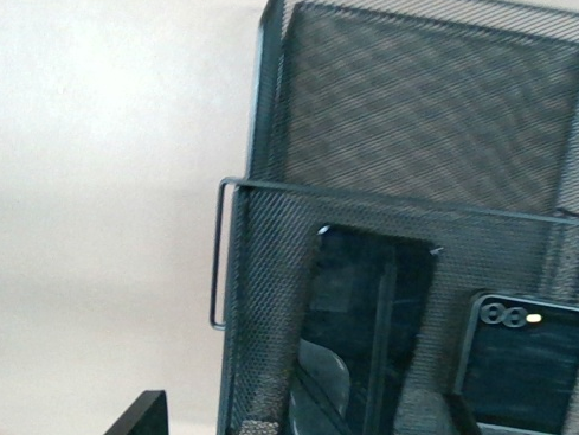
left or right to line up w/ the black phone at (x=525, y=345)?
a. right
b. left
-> a
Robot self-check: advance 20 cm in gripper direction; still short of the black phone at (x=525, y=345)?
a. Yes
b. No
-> b
